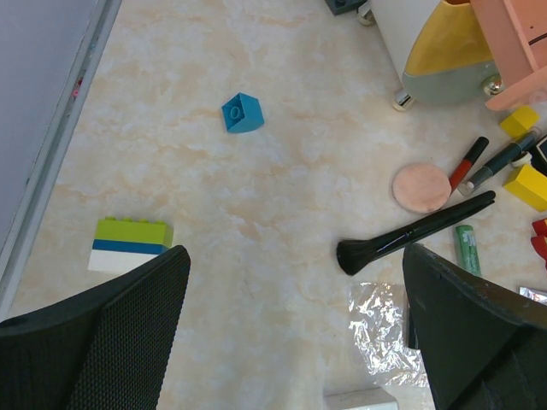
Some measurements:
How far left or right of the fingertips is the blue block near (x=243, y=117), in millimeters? 57 mm to the left.
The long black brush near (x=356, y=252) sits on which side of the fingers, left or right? Right.
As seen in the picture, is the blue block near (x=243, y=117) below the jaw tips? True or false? False.
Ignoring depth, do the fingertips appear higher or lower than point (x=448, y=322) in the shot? Higher.
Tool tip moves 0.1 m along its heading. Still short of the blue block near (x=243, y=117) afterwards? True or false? True.
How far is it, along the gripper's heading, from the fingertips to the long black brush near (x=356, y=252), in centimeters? 12.0 cm.
